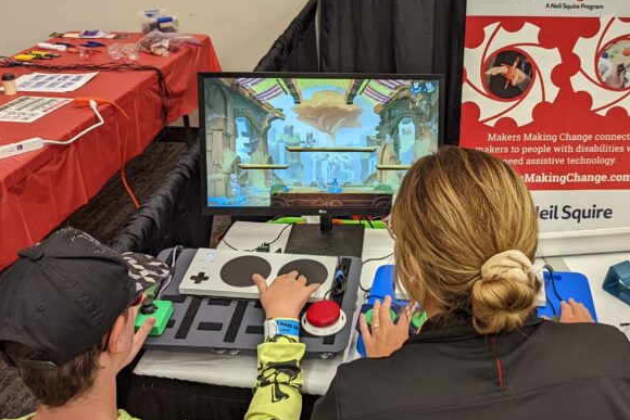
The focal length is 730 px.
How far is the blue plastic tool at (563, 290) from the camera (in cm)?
167.9
